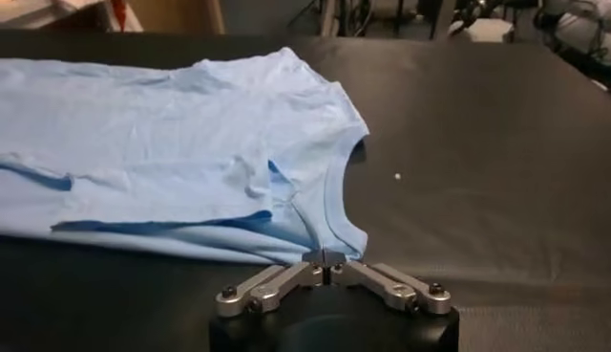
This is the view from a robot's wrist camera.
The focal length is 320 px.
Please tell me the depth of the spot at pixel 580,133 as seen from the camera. Around 35.5 centimeters.
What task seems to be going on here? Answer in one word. Folding
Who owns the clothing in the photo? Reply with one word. Unknown
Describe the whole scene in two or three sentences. A light blue T-shirt lies on a dark tabletop, with its collar toward the middle of the view and a sleeve laid across it. A gripper with metal linkages reaches in from the bottom, its tips close to the shirt's collar. Cables and other clutter can be seen in the background beyond the table.
